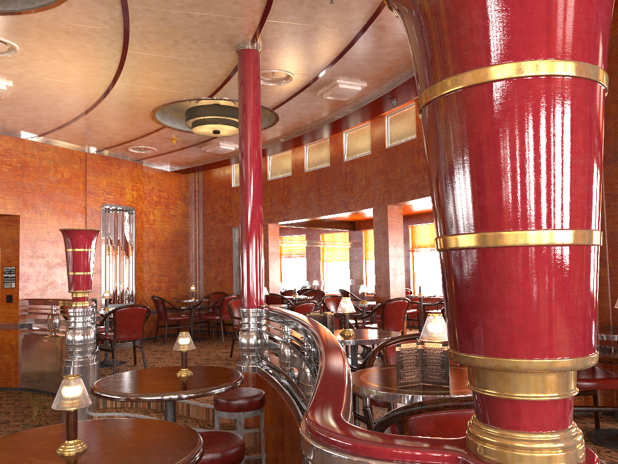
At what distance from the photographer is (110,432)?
203cm

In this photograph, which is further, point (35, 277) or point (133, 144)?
point (133, 144)

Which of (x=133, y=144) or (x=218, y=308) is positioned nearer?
(x=133, y=144)

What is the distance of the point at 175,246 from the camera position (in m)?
10.4

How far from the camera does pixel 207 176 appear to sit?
1085cm

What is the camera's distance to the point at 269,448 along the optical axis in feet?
13.4

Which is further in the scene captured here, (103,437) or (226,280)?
(226,280)

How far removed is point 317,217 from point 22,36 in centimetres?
513

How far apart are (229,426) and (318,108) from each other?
3987 millimetres

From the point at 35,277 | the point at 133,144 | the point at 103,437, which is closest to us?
the point at 103,437

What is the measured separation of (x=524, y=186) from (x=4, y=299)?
27.2ft

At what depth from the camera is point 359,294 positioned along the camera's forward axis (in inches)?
460

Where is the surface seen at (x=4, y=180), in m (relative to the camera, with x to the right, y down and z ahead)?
(-4.24, -0.82, 7.45)

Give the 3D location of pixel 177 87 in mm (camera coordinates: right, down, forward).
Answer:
(-1450, -1664, 5885)

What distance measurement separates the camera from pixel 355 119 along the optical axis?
7.07m

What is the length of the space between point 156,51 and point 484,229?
15.7 ft

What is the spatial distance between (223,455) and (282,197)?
23.8 feet

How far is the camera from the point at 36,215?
25.6 feet

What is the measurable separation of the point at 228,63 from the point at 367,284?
7278mm

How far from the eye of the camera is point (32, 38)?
459cm

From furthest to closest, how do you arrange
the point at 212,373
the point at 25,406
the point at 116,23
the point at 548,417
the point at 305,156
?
the point at 305,156 > the point at 25,406 > the point at 116,23 > the point at 212,373 > the point at 548,417

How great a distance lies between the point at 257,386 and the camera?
14.7ft

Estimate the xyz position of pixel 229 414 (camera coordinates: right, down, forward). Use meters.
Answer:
(-0.51, 1.12, 3.45)
